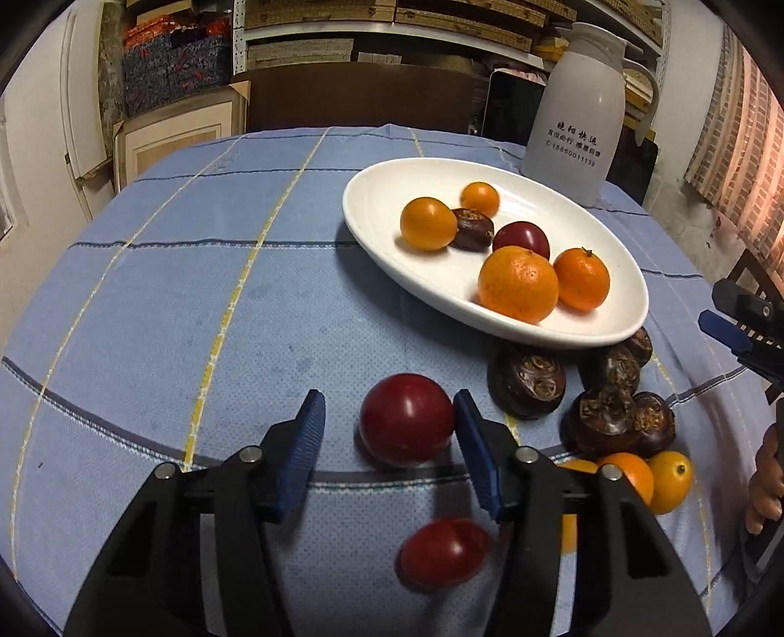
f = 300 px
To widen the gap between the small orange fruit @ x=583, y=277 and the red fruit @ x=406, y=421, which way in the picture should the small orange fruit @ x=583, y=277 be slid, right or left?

right

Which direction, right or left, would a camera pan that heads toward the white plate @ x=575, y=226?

right

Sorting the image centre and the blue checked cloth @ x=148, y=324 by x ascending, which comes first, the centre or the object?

the object

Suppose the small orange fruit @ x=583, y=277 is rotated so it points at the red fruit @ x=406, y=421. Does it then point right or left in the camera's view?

left

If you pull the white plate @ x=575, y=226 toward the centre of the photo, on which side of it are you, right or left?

left

